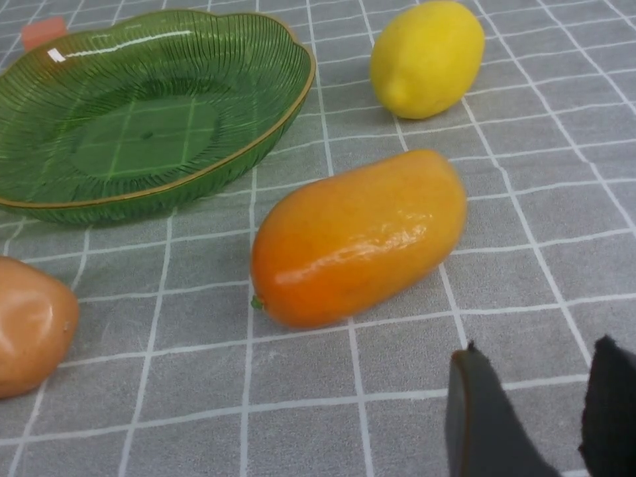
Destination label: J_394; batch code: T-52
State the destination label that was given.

J_394

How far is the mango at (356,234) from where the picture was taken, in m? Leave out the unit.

0.251

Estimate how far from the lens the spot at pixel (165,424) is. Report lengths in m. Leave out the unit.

0.251

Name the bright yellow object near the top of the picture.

A lemon

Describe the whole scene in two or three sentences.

A grey surface with a white grid pattern holds several fruit-like items and a translucent green dish with a gold-coloured rim. A smooth orange fruit lies near the middle, a yellow one is behind it, and a rounded brownish-orange item is cut off at the left edge. Two dark gripper fingers reach in from the lower right.

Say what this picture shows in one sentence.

A green ribbed glass dish, a lemon, an orange mango-like fruit and a partly visible brownish-orange item sit on a grey cloth with white grid lines, with dark gripper fingers at the lower right.

